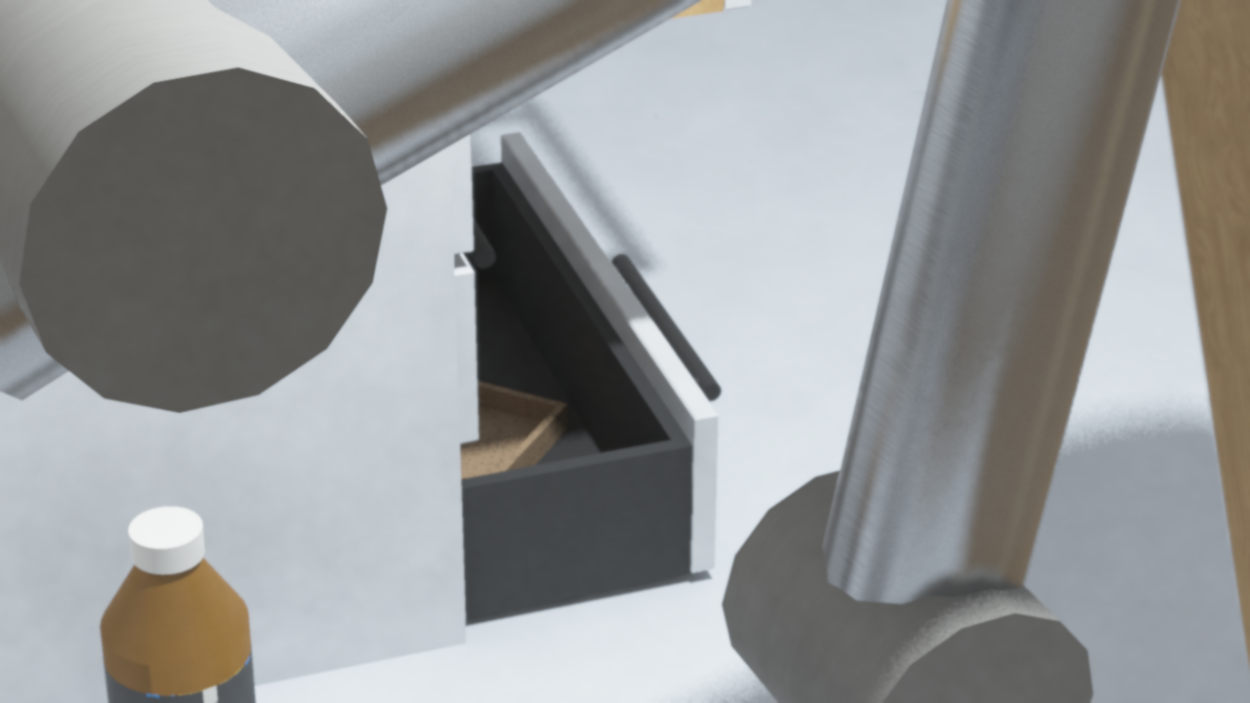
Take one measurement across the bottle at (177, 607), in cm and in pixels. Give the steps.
Physical size ≈ 5.8 cm
Edge pixels: (103, 613), (244, 602)
Size in the image = sqrt((244 - 103)^2 + (613 - 602)^2) = 141 px
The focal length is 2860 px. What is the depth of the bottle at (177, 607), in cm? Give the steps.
Distance from the camera = focal length * physical size / size in the image = 2860 * 5.8 / 141 = 117.6 cm
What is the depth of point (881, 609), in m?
1.12
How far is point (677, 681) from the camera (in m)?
1.34
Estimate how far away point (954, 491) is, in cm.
109.6
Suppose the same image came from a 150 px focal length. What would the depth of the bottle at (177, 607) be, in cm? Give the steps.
Distance from the camera = focal length * physical size / size in the image = 150 * 5.8 / 141 = 6.2 cm
